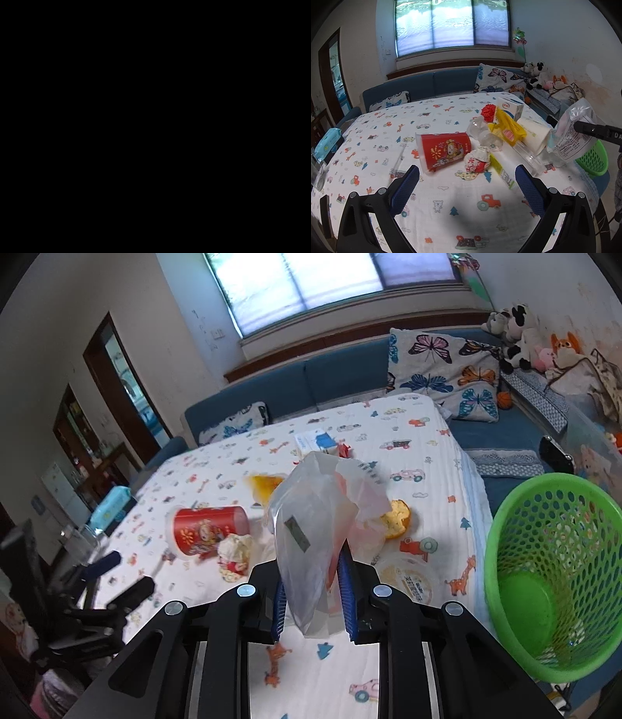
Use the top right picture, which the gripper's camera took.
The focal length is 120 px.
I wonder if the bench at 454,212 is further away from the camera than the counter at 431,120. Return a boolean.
false
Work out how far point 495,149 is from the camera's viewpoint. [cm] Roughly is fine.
30 cm
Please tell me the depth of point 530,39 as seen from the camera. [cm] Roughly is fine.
109 cm
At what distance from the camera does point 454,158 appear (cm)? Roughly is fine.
25 cm
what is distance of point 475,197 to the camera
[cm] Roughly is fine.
21 cm
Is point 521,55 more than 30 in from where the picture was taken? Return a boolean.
true
